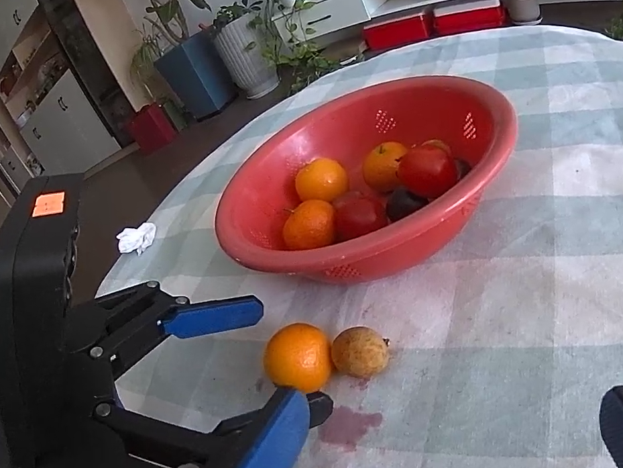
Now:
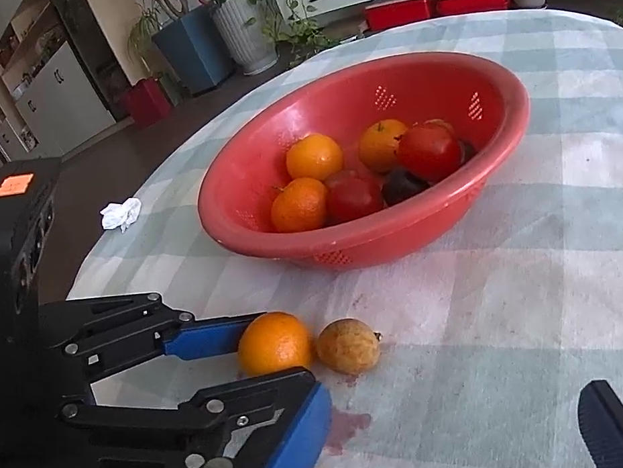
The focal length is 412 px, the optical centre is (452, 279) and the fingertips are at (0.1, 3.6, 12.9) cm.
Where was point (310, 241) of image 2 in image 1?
[321, 257]
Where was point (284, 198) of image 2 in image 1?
[295, 219]
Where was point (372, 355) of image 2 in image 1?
[381, 360]
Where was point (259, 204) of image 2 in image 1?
[272, 225]
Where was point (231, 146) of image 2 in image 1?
[242, 171]
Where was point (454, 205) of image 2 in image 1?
[451, 219]
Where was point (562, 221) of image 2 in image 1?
[554, 230]
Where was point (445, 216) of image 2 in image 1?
[444, 230]
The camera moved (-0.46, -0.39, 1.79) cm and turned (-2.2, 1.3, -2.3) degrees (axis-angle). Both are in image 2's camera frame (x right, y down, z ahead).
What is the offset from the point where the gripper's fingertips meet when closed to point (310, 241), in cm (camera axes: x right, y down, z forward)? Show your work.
In image 1: (321, 257)
Lens distortion: small
Without the rotation = (321, 257) rotated by (2.2, -1.3, 2.3) degrees = (312, 235)
Parallax in y = 235 − 241 = -6 px, too small to triangulate
Depth by eye ≈ 15.5 cm
Right of the camera ≈ -5.6 cm
Down from the camera ≈ -1.5 cm
Offset = (right, down, depth) − fingertips = (-5.6, -1.5, 15.5) − (0.1, 3.6, 12.9) = (-5.7, -5.1, 2.6) cm
If I closed now, would that point be between the fingertips? no
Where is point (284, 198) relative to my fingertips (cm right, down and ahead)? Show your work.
In image 1: (295, 219)
Lens distortion: too large to triangulate
Depth by eye ≈ 22.2 cm
Right of the camera ≈ -9.7 cm
Down from the camera ≈ -4.7 cm
Offset = (right, down, depth) − fingertips = (-9.7, -4.7, 22.2) − (0.1, 3.6, 12.9) = (-9.8, -8.3, 9.3) cm
If I closed now, would that point be between the fingertips? no
